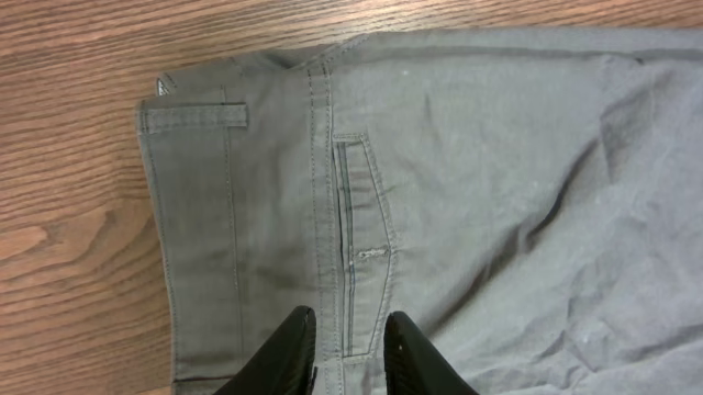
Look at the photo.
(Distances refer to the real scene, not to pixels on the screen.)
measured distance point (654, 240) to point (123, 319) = 34.8 centimetres.
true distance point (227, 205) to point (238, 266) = 3.5 centimetres.
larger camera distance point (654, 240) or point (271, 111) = Point (654, 240).
